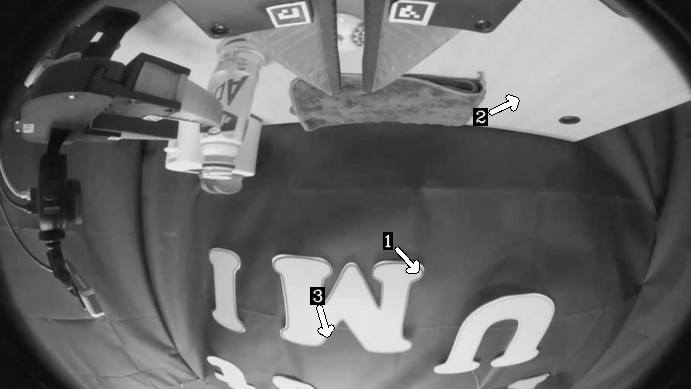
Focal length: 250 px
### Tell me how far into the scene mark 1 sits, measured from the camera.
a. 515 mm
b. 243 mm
a.

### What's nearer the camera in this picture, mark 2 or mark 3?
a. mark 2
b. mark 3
a.

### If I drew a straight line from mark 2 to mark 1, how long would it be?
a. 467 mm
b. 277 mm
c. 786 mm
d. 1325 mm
a.

